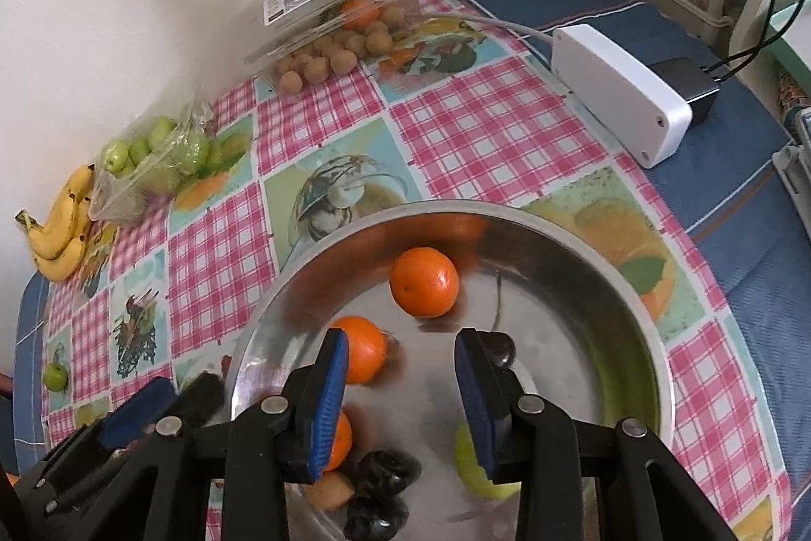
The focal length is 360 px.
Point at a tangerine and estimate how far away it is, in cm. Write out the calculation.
Position in the image: (424, 277)
Edge pixels: (424, 247), (424, 318)
Apparent span = 318 - 247 = 71 px
Actual span ≈ 3.7 cm
Depth = focal length * actual span / apparent span = 360 * 3.7 / 71 = 18.8 cm
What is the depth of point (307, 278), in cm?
20.1
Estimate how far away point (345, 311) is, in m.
0.211
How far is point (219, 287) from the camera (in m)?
0.256
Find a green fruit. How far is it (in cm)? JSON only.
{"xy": [472, 475], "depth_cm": 13.1}
